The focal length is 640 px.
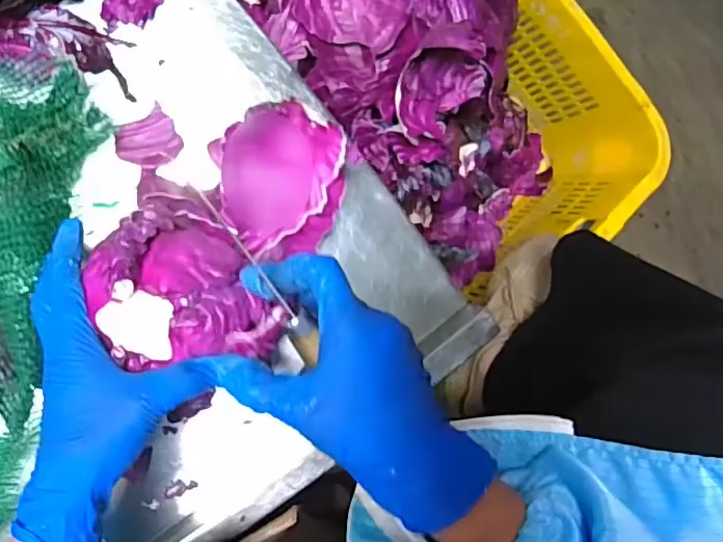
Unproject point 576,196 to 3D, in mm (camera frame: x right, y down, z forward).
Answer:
(319, -110, 901)

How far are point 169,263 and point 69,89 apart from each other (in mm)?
154

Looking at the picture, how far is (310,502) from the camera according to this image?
0.409 m

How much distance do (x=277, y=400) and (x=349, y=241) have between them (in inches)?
7.03

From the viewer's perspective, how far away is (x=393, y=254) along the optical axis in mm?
478

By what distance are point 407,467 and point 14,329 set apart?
252 millimetres

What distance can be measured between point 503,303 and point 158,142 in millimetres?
395

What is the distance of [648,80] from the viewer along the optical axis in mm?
1448

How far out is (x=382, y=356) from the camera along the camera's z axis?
13.16 inches

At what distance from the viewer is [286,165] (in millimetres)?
426

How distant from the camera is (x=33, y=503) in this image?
0.293m

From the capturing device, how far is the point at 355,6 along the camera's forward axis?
1.950 feet

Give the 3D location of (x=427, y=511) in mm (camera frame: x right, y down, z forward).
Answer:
(37, 123, 313)

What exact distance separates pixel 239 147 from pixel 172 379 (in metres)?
0.176

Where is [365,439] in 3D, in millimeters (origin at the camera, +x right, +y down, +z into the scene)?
(3, 85, 316)

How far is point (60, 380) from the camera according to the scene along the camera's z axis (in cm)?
32.1

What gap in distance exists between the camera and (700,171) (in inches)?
58.08
